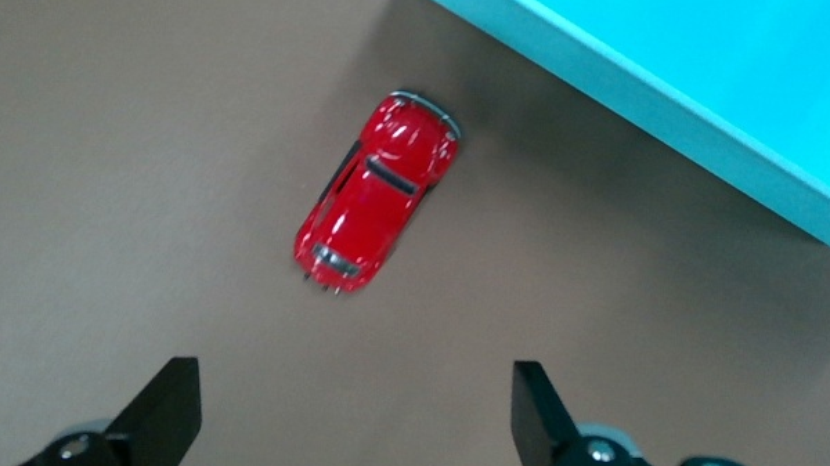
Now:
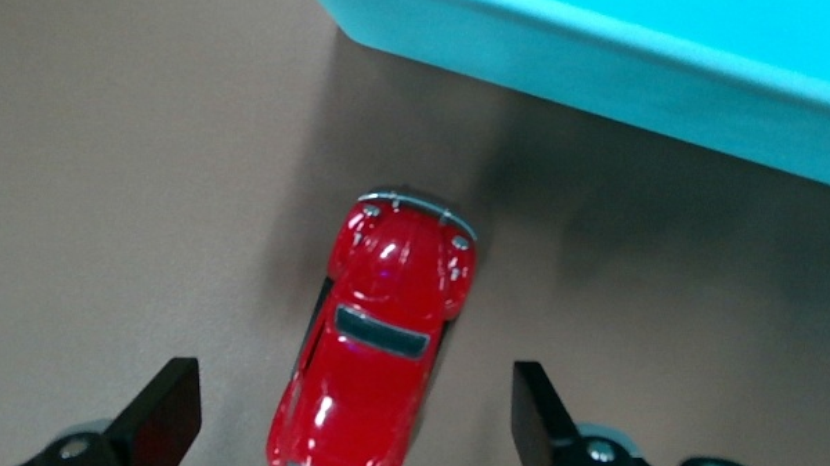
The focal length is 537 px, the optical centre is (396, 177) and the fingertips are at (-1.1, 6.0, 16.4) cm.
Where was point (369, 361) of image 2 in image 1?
[380, 191]
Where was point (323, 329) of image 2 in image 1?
[355, 167]
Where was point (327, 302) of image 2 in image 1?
[358, 154]
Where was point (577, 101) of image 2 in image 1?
[549, 64]
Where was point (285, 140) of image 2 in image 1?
[347, 42]
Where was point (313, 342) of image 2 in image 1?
[346, 174]
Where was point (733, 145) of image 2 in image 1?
[651, 125]
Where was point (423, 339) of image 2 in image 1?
[415, 188]
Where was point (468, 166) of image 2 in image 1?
[466, 89]
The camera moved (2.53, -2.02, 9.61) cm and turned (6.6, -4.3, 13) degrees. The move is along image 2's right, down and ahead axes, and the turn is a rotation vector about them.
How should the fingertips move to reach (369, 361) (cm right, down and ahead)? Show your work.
Same point in image 1: (380, 191)
Lens distortion: small
Corrected for the turn = (380, 191) rotated by (-6.6, 4.3, -13) degrees = (431, 252)
Shift in y = 252 - 361 = -109 px
Pixels from centre = 252 - 177 = 75 px
Depth = (focal length * move down - pixels from centre * move ahead) / shift = (537 * (-2.02) - 75 * 9.61) / (-109) = (-1084.74 - 720.75) / (-109) = -1805.49 / (-109) = 16.6 cm
Right of the camera = (x - centre x) * depth / focal length = (369 - 396) * 16.6 / 537 = -0.8 cm
Down from the camera = (y - centre y) * depth / focal length = (361 - 177) * 16.6 / 537 = 5.7 cm
From the fingertips = (right, down, depth) - fingertips = (-0.8, 5.7, 16.6) - (-1.1, 6.0, 16.4) = (0.3, -0.3, 0.2) cm
Between the fingers? yes
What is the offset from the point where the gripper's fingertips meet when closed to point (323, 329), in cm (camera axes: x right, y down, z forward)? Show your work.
Same point in image 1: (355, 167)
Lens distortion: small
Corrected for the turn = (355, 167) rotated by (-6.6, 4.3, -13) degrees = (401, 233)
Shift in y = 233 - 329 = -96 px
Pixels from centre = 233 - 177 = 56 px
Depth = (focal length * move down - pixels from centre * move ahead) / shift = (537 * (-2.02) - 56 * 9.61) / (-96) = (-1084.74 - 538.16) / (-96) = -1622.9 / (-96) = 16.9 cm
Right of the camera = (x - centre x) * depth / focal length = (323 - 396) * 16.9 / 537 = -2.3 cm
Down from the camera = (y - centre y) * depth / focal length = (329 - 177) * 16.9 / 537 = 4.8 cm
From the fingertips = (right, down, depth) - fingertips = (-2.3, 4.8, 16.9) - (-1.1, 6.0, 16.4) = (-1.2, -1.2, 0.5) cm
Between the fingers? maybe
